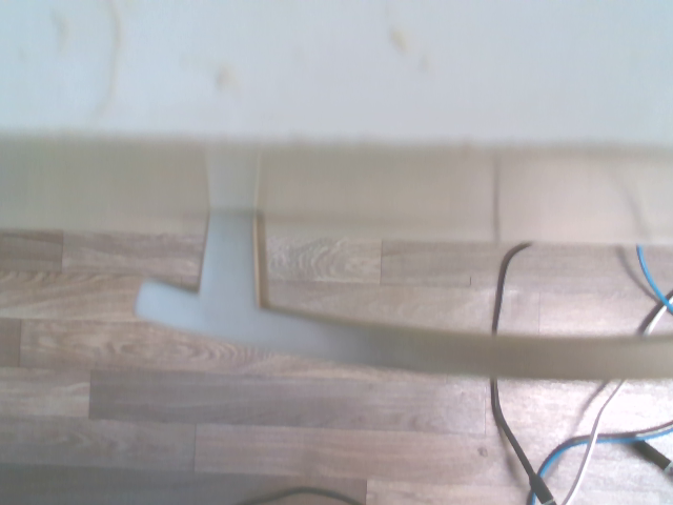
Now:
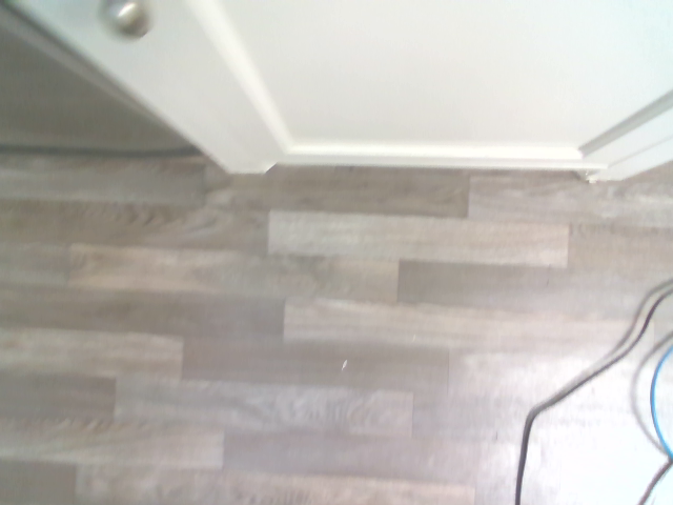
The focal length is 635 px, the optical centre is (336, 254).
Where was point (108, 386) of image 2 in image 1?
[56, 235]
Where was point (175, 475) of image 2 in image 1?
[128, 328]
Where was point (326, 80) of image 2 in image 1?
out of view
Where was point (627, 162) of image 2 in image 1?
out of view
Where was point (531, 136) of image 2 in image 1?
out of view
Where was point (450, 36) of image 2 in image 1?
out of view
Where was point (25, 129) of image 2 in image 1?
out of view
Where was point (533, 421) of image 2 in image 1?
[509, 265]
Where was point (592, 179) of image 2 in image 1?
out of view
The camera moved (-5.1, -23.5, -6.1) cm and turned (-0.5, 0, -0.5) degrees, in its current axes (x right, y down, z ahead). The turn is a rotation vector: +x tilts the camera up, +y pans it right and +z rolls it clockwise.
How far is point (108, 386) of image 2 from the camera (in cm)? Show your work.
Match in image 1: (56, 235)
Lens distortion: small
With the camera's turn undone = (56, 235) rotated by (0.5, 0, 0.5) degrees = (56, 227)
Shift in y = 227 − 386 = -159 px
Pixels from centre = 227 − 254 = -27 px
Depth = (focal length × move down − pixels from centre × move ahead) / shift = (635 × (-23.5) − (-27) × (-6.1)) / (-159) = (-14922.5 − 164.7) / (-159) = -15087.2 / (-159) = 94.9 cm
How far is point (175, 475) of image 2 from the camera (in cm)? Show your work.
Match in image 1: (128, 328)
Lens distortion: small
With the camera's turn undone = (128, 328) rotated by (0.5, 0, 0.5) degrees = (128, 321)
Shift in y = 321 − 475 = -154 px
Pixels from centre = 321 − 254 = 67 px
Depth = (focal length × move down − pixels from centre × move ahead) / shift = (635 × (-23.5) − 67 × (-6.1)) / (-154) = (-14922.5 − (-408.7)) / (-154) = -14513.8 / (-154) = 94.2 cm
